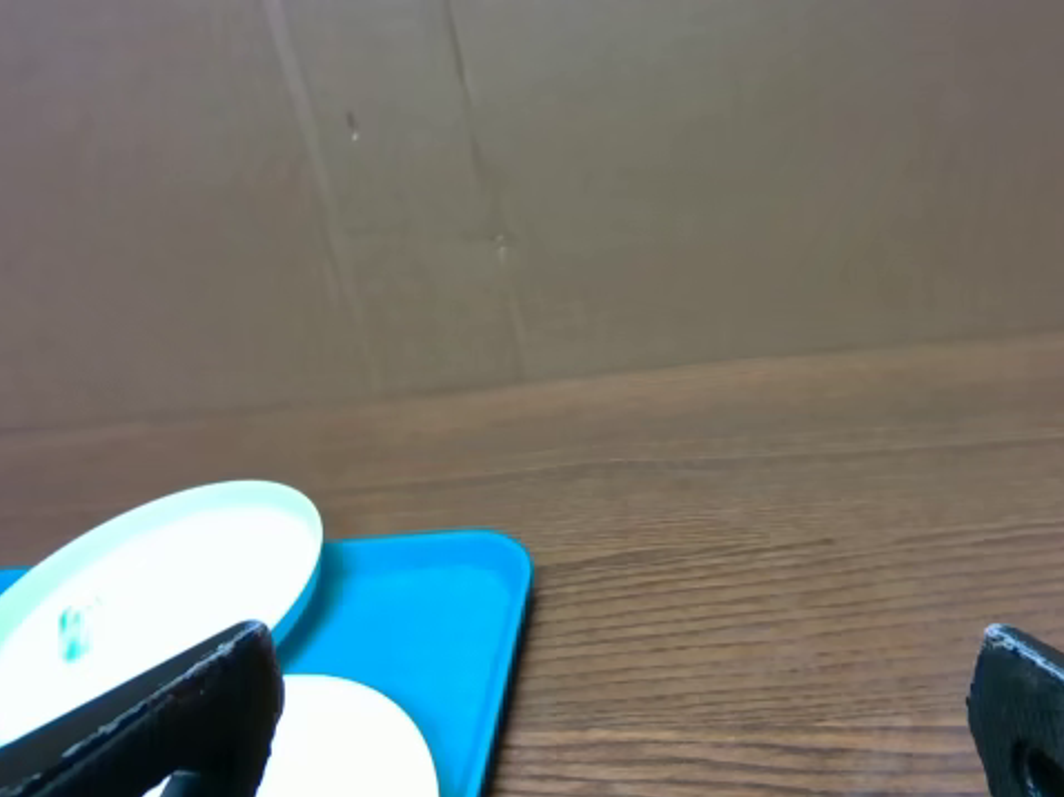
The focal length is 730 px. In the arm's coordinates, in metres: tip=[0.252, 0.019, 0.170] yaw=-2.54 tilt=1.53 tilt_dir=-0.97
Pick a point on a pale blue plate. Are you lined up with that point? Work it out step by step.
Pale blue plate: at (127, 602)
Where the gripper would land if lowered vertically: below the picture
Gap right in the picture ≈ -0.316 m
Gap up in the picture ≈ 0.248 m
Picture right, in the arm's axes = (cos(yaw), sin(yaw)) = (cos(-2.54), sin(-2.54)) = (-0.824, -0.566)
Picture up, in the arm's axes = (-sin(yaw), cos(yaw)) = (0.566, -0.824)
Move = gap right * picture right + gap up * picture up = -0.316 * (-0.824, -0.566) + 0.248 * (0.566, -0.824) = (0.401, -0.025) m
New position = tip + move = (0.252, 0.019) + (0.401, -0.025) = (0.653, -0.006) m
Distance to move = sqrt(0.401^2 + (-0.025)^2) = 0.402 m
Lined up (within 0.02 m)? 0.402 >= 0.02, so no
